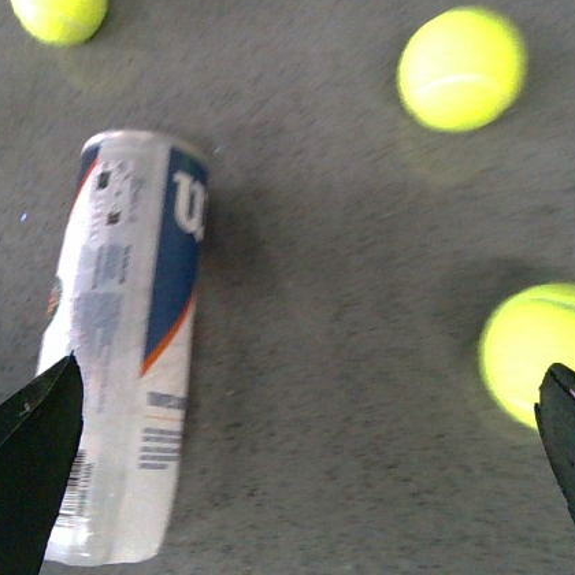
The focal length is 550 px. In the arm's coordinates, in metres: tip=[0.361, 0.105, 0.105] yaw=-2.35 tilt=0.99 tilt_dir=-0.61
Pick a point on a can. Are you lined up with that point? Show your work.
Can: pixel (130, 330)
Going straight down, the gripper lands at: (369, 462)
Offset right in the image: about -0.104 m
Offset up in the image: about 0.056 m
Image right, in the arm's axes = (cos(yaw), sin(yaw)) = (cos(-2.35), sin(-2.35)) = (-0.703, -0.711)
Image up, in the arm's axes = (-sin(yaw), cos(yaw)) = (0.711, -0.703)
Move = offset right * image right + offset up * image up = -0.104 * (-0.703, -0.711) + 0.056 * (0.711, -0.703) = (0.113, 0.035) m
Goal = tip + move = (0.361, 0.105) + (0.113, 0.035) = (0.474, 0.140) m
Length of the move = sqrt(0.113^2 + 0.035^2) = 0.118 m
Lined up (within 0.02 m)? 0.118 >= 0.02, so no
